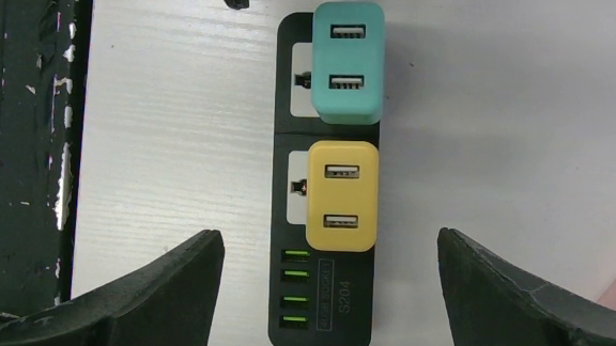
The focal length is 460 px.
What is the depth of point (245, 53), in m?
0.24
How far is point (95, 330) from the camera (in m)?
0.07
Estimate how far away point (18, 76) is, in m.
0.25
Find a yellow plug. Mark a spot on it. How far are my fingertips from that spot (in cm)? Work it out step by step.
Where the fingertips would meet: pixel (327, 237), depth: about 15.0 cm
Yellow plug: pixel (342, 162), depth: about 16.6 cm
Forward = object depth - fingertip depth = 16.6 - 15.0 = 1.6 cm
Right of the fingertips: about 0.5 cm
Down from the fingertips: about -2.5 cm
Distance = sqrt(forward^2 + right^2 + down^2) = sqrt(1.6^2 + 0.5^2 + (-2.5)^2) = 3.0 cm
